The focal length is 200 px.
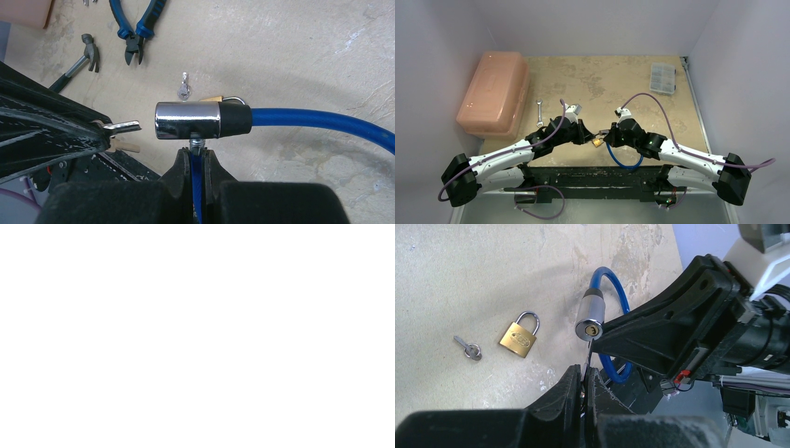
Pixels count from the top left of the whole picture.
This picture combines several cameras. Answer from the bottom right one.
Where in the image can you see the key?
[590,351]

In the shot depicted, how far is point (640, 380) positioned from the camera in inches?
16.41

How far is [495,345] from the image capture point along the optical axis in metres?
0.235

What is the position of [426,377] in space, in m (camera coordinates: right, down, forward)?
(-0.164, 0.038, 0.192)

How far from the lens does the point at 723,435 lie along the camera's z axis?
755 mm

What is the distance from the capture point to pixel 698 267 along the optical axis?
15.5cm

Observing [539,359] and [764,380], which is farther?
[764,380]

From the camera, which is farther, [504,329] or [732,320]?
[504,329]

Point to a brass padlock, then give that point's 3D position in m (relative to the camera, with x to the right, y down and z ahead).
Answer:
(518, 337), at (-0.094, 0.000, 0.243)

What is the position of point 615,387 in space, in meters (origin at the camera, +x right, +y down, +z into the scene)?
(0.037, 0.091, 0.370)

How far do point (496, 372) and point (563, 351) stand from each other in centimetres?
9.6

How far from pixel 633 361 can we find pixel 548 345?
0.449 ft

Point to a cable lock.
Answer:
[590, 315]

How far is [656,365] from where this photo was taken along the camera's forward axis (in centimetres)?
19.2

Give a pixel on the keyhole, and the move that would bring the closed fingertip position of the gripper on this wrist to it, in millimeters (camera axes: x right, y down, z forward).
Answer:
(588, 330), offset (2, -31, 18)

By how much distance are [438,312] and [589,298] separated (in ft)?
0.507

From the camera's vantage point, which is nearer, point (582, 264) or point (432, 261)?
point (432, 261)

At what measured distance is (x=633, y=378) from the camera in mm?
402

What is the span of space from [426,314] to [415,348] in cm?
3.4

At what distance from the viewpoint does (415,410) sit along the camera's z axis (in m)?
0.186

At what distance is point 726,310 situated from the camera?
14.1 centimetres
